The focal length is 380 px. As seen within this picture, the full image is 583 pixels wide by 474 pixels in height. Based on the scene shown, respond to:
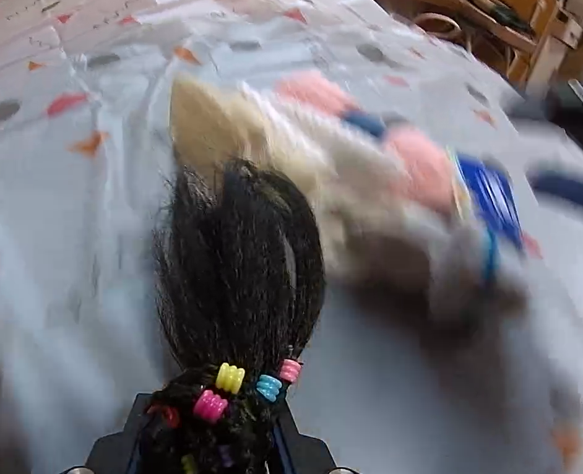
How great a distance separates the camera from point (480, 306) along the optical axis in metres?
0.156

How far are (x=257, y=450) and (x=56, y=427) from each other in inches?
3.38

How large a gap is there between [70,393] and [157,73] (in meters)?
0.255

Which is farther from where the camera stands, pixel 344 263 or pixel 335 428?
pixel 344 263

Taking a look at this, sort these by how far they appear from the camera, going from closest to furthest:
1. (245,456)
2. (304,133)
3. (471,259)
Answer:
(245,456) → (471,259) → (304,133)

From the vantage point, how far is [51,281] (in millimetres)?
151

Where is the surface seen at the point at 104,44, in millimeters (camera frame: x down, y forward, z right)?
(-201, 310, -169)

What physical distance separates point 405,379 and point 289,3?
1.334ft

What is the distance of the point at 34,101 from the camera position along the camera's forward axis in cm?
24.3

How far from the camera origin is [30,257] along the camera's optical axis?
0.156m

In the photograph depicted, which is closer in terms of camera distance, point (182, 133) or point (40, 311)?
point (40, 311)

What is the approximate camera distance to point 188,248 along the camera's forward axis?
0.129m

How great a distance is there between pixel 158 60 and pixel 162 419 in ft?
0.988

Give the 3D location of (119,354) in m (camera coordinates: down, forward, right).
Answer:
(0.047, 0.137, -0.069)

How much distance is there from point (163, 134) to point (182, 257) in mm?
137

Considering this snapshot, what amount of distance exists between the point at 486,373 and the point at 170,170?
0.674ft

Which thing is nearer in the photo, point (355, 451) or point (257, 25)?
point (355, 451)

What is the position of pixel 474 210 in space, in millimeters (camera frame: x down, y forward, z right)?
(-19, 206, 108)

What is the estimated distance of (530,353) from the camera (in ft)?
0.597

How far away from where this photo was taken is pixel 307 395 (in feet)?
0.473

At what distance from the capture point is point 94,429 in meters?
0.114

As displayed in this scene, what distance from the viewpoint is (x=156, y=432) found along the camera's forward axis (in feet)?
0.266

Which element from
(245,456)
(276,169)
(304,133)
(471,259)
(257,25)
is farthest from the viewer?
(257,25)
